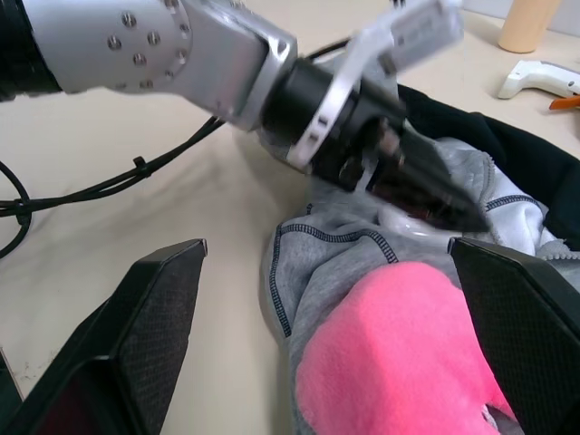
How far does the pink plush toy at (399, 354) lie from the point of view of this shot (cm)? Around 12.8cm.
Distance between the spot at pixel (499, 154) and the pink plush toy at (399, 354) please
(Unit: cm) The distance is about 22.2cm.
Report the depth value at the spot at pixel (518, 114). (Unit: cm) About 38.2cm.
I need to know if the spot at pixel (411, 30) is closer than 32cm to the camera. Yep
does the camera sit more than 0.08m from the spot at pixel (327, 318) Yep
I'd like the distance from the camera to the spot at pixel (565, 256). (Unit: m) 0.210m or so.
